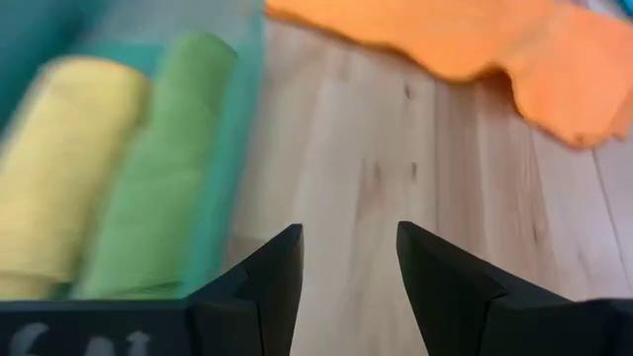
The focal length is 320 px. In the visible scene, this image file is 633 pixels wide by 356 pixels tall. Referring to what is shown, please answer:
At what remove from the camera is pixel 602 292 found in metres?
0.195

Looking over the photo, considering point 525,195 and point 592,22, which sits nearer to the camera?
point 525,195

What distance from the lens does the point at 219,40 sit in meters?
0.217

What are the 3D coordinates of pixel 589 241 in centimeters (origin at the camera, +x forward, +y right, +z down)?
(21.1, 18.0, 4.0)

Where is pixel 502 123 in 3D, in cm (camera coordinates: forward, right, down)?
(25.8, 14.9, -4.7)

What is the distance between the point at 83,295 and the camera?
5.32 inches

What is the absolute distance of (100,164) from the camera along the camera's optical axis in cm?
19.6

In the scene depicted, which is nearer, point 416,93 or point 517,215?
point 517,215

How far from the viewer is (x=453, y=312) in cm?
6.9

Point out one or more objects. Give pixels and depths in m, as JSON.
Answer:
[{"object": "green roll", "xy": [158, 178], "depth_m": 0.162}]

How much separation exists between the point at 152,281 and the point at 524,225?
227mm

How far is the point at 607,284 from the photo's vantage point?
19.8cm

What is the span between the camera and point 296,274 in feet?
0.283

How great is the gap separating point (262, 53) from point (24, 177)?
196 millimetres

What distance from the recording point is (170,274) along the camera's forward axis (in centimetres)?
15.0

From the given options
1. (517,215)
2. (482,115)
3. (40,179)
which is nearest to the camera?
(40,179)

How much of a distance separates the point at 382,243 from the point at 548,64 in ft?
0.763

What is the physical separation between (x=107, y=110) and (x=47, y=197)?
2.57 inches
